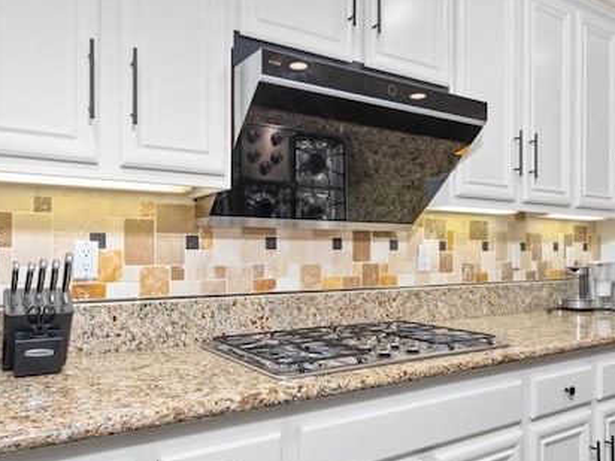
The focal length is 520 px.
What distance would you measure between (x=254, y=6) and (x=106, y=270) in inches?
35.0

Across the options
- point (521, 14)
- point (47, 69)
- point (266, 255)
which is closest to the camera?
point (47, 69)

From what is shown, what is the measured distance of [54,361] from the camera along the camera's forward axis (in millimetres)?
1221

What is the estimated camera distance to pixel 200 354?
1479mm

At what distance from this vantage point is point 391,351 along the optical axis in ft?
4.79

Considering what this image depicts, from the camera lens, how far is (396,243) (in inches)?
88.1

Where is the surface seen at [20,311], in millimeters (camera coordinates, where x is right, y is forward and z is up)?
(-704, 1233, -197)

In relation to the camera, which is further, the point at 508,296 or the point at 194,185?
the point at 508,296

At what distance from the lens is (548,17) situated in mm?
2394

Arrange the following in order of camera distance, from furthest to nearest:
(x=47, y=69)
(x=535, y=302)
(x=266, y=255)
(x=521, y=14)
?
(x=535, y=302) → (x=521, y=14) → (x=266, y=255) → (x=47, y=69)

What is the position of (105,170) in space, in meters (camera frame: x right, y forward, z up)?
(-0.51, 1.30, 0.15)

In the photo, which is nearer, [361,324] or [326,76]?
[326,76]

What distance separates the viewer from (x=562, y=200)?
2.40m

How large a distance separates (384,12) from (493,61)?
594 mm

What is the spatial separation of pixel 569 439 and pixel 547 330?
42 cm

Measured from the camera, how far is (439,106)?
1820mm

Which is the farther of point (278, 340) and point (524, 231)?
point (524, 231)

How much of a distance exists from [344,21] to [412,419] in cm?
124

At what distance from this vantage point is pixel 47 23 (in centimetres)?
123

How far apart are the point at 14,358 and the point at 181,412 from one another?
1.69 feet

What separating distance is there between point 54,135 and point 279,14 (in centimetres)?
76

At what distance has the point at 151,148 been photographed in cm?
135

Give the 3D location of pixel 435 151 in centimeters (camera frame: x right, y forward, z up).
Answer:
(47, 197, 29)
